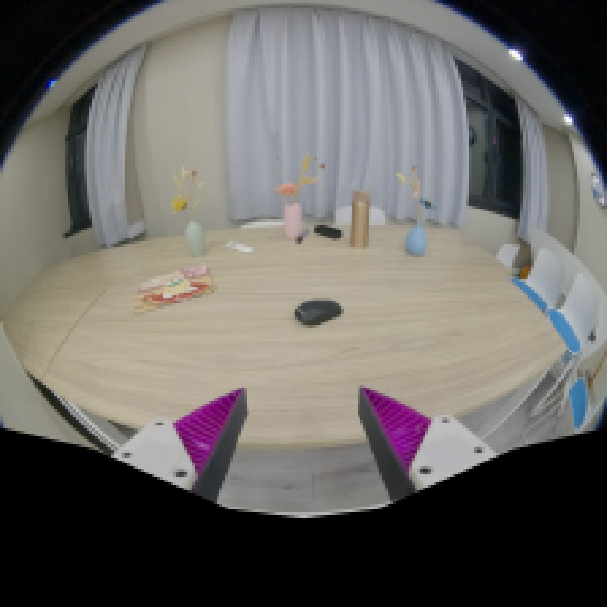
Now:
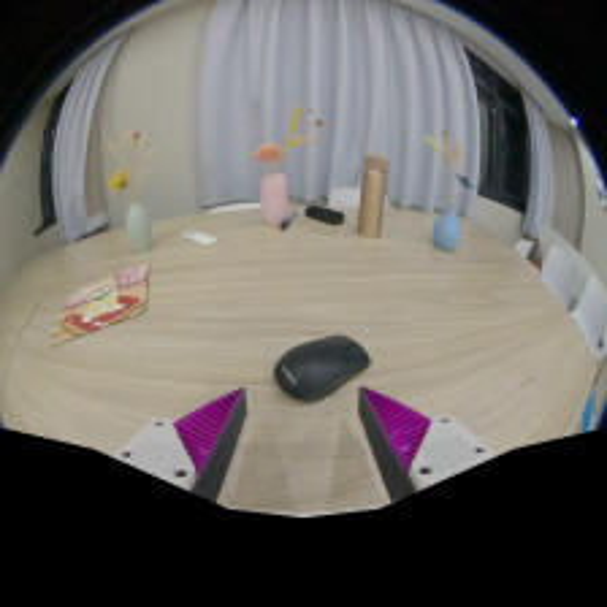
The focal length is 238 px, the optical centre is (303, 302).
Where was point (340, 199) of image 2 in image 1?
[343, 216]
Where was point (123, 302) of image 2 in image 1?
[195, 286]
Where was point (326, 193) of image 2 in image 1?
[333, 211]
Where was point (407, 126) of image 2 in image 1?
[400, 149]
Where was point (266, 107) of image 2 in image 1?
[283, 140]
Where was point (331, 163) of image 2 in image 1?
[337, 186]
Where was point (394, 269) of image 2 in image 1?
[370, 268]
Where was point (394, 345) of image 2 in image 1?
[359, 307]
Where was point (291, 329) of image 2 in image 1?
[303, 298]
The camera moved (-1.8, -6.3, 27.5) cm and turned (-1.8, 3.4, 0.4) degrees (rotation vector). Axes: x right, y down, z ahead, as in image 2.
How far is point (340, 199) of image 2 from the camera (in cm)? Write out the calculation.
Same point in image 1: (343, 216)
Lens distortion: too large to triangulate
Estimated depth ≈ 113.2 cm
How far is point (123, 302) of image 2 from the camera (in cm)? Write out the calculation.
Same point in image 1: (195, 286)
Lens distortion: too large to triangulate
Estimated depth ≈ 33.9 cm
